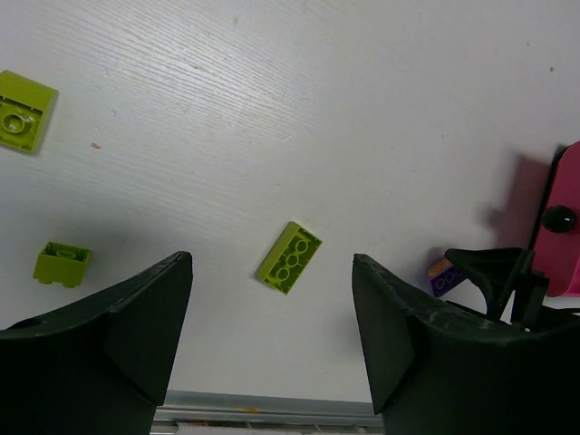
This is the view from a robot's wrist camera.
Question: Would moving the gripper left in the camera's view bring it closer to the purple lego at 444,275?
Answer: No

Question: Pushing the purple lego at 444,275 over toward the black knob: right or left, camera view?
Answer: Right

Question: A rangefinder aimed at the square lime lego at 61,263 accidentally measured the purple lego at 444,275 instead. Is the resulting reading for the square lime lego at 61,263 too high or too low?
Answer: Too high

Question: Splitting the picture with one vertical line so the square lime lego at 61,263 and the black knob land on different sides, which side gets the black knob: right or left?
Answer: Right

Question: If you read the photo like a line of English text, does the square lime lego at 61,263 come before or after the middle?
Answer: Before

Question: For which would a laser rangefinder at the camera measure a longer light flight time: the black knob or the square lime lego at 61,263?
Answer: The black knob

